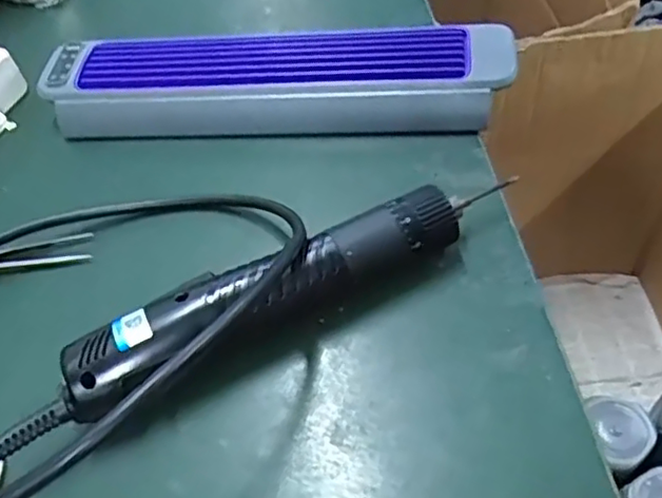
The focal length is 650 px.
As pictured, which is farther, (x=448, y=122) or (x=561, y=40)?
(x=561, y=40)

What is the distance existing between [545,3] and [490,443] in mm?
1059

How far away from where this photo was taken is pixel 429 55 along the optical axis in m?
0.389

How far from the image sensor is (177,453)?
29.3cm

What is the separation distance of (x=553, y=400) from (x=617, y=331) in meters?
0.891

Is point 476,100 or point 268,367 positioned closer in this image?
point 268,367

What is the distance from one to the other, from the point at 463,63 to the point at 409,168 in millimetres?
69

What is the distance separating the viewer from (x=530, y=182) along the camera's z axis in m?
0.988

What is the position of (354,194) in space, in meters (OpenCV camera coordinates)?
(0.015, -0.034, 0.407)

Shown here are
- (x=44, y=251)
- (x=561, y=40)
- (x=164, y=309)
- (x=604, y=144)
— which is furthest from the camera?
(x=604, y=144)

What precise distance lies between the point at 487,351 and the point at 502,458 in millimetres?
49

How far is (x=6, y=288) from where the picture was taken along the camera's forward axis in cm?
35.3

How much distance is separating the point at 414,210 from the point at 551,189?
746 millimetres

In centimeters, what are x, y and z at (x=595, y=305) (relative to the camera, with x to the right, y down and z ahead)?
(45.8, 9.8, 111.9)

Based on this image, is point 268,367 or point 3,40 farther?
point 3,40

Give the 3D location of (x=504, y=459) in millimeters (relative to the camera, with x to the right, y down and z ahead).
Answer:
(76, 92, 282)

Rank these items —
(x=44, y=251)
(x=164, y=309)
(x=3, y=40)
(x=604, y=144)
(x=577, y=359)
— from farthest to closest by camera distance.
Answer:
1. (x=577, y=359)
2. (x=604, y=144)
3. (x=3, y=40)
4. (x=44, y=251)
5. (x=164, y=309)

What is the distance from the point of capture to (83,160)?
1.351ft

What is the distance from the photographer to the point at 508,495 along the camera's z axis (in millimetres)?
275

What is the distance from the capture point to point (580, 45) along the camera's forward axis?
0.778 metres

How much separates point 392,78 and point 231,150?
109mm

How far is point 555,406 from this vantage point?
284 mm

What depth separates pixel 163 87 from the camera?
40.1 cm
